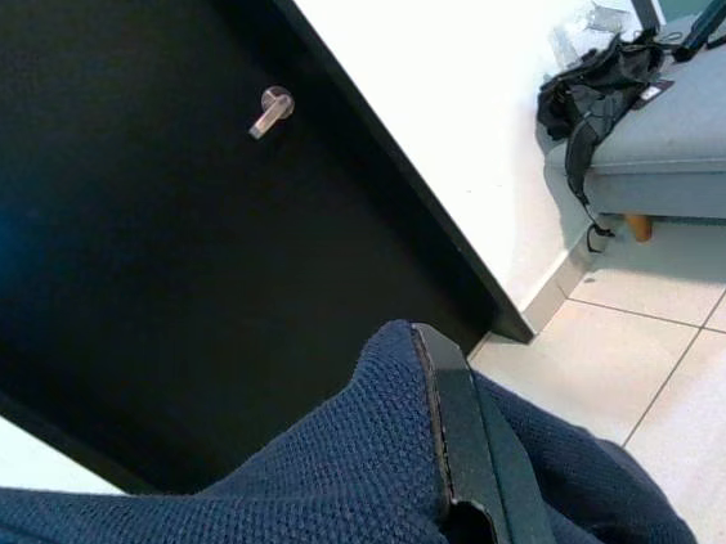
- Euclidean the black door at (149, 202)–the metal handle at (268, 111): 29.3 cm.
- the metal handle at (268, 111) depth (from camera): 104.8 cm.
- estimated depth of the black door at (149, 202): 96.7 cm.
- estimated depth of the point at (585, 85): 112.5 cm.
- straight-line distance the point at (585, 85) to the point at (70, 360): 116.5 cm.
- the point at (70, 360) z distance from camera: 92.7 cm.
